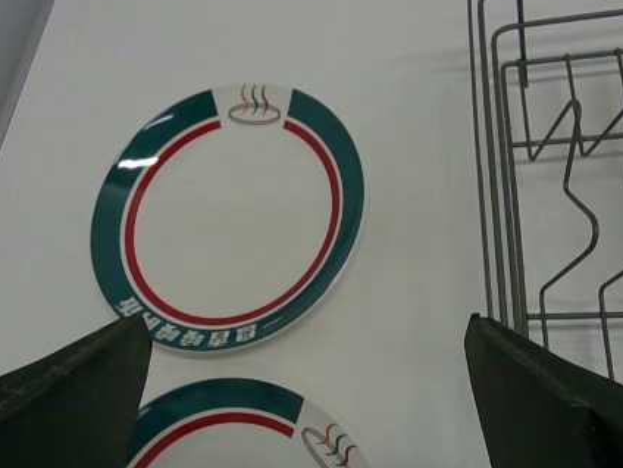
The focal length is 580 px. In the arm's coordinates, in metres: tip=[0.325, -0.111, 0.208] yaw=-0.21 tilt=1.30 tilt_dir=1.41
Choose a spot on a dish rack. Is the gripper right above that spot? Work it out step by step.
Dish rack: pixel (620, 41)
Spot straight below the gripper: (387, 435)
Error right in the picture ≈ 0.174 m
Error up in the picture ≈ 0.248 m
Picture right, in the arm's axes = (cos(yaw), sin(yaw)) = (cos(-0.21), sin(-0.21)) = (0.978, -0.208)
Picture up, in the arm's axes = (-sin(yaw), cos(yaw)) = (0.208, 0.978)
Move = error right · picture right + error up · picture up = 0.174 · (0.978, -0.208) + 0.248 · (0.208, 0.978) = (0.222, 0.206) m
New position = tip + move = (0.325, -0.111) + (0.222, 0.206) = (0.547, 0.095) m
Distance to move = √(0.222² + 0.206²) = 0.303 m
Lined up (within 0.02 m)? 0.303 ≥ 0.02, so no
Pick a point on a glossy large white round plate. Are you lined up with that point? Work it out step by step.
Glossy large white round plate: pixel (228, 214)
Spot straight below the gripper: (387, 435)
Error right in the picture ≈ -0.103 m
Error up in the picture ≈ 0.153 m
Picture right, in the arm's axes = (cos(yaw), sin(yaw)) = (cos(-0.21), sin(-0.21)) = (0.978, -0.208)
Picture up, in the arm's axes = (-sin(yaw), cos(yaw)) = (0.208, 0.978)
Move = error right · picture right + error up · picture up = -0.103 · (0.978, -0.208) + 0.153 · (0.208, 0.978) = (-0.069, 0.171) m
New position = tip + move = (0.325, -0.111) + (-0.069, 0.171) = (0.256, 0.060) m
Distance to move = √((-0.069)² + 0.171²) = 0.184 m
Lined up (within 0.02 m)? 0.184 ≥ 0.02, so no
